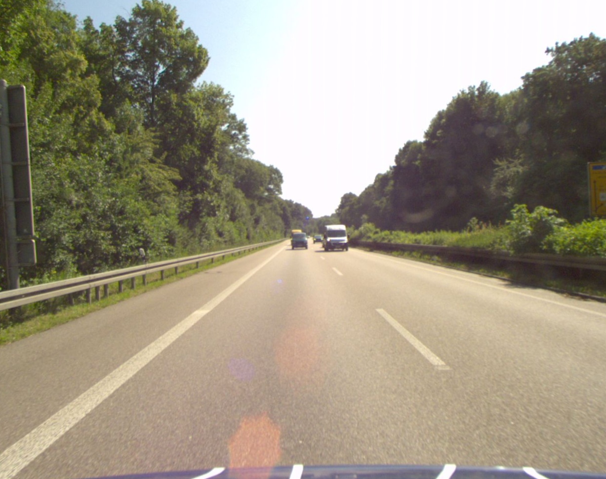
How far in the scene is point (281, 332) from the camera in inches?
307

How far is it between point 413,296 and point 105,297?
317 inches

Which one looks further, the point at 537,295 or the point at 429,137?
the point at 429,137

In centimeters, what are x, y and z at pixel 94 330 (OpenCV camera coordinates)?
(-394, 172, 843)

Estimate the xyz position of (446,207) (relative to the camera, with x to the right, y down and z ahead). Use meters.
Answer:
(21.77, -4.77, 68.66)

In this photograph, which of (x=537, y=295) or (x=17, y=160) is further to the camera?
(x=537, y=295)

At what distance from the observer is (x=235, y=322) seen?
349 inches

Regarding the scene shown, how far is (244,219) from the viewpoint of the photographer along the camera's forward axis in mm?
60171

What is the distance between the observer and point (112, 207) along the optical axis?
52.7 ft

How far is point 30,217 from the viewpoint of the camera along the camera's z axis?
8800mm

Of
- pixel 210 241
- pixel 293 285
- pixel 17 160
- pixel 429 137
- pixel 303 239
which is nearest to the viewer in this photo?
pixel 17 160

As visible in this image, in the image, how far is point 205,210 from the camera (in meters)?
33.1

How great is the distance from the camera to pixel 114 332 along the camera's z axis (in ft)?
27.1

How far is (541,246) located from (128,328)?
35.4 ft

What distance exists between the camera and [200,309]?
10604mm

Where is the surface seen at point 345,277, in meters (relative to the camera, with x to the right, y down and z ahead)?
(1.62, 1.44, 17.31)

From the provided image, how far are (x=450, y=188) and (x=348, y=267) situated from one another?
5336cm

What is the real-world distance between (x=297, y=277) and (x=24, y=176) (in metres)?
10.9

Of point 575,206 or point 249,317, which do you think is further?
point 575,206

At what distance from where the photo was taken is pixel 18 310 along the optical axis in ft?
26.2

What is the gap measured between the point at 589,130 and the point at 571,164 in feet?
25.5

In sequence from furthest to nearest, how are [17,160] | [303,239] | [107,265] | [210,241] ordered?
[303,239] → [210,241] → [107,265] → [17,160]

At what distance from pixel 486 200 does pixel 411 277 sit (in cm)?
4499
